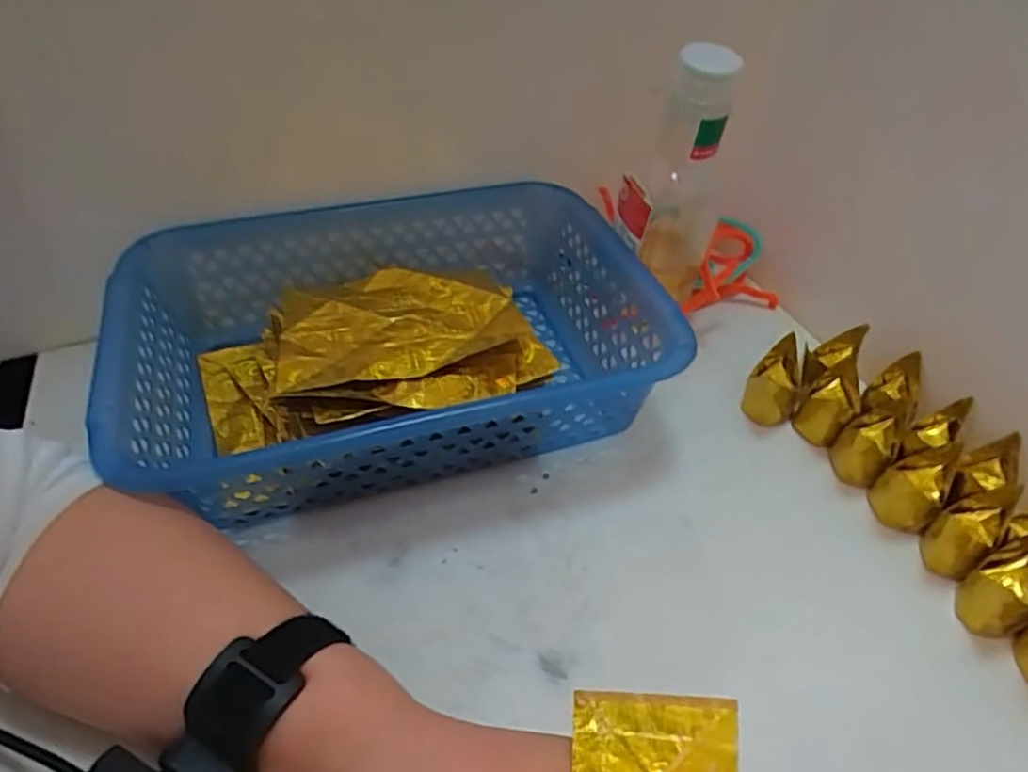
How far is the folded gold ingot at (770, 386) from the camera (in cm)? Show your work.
Opposite edges: (791, 332), (767, 427)
Physical span ≈ 6.8 cm
Span in the image = √((791 − 767)² + (427 − 332)²) = 98 px
Focal length ≈ 680 px
Distance = focal length × physical span / span in the image = 680 × 6.8 / 98 = 47.2 cm
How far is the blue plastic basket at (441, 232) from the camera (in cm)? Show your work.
Opposite edges: (85, 422), (695, 334)
Physical span ≈ 41.4 cm
Span in the image = √((695 − 85)² + (422 − 334)²) = 616 px
Distance = focal length × physical span / span in the image = 680 × 41.4 / 616 = 45.7 cm
